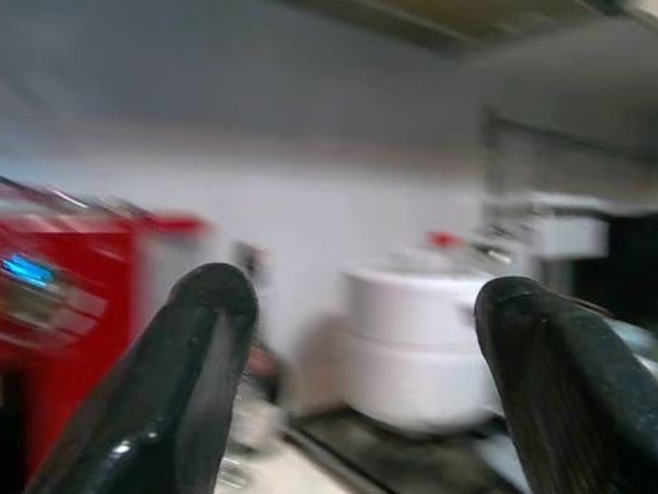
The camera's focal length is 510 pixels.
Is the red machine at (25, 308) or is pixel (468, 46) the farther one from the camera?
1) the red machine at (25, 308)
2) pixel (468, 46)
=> 2
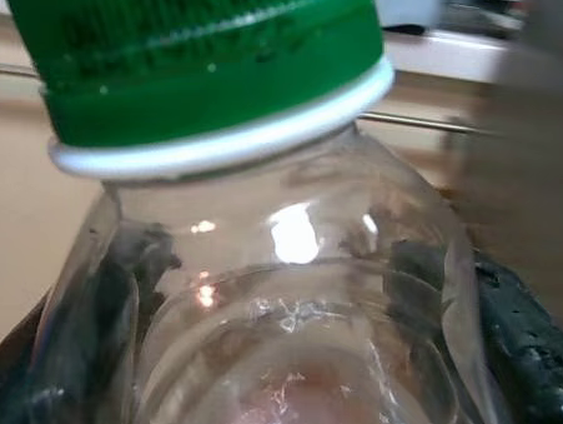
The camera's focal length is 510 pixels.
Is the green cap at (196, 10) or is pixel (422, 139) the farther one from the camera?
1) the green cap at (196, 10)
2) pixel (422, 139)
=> 2
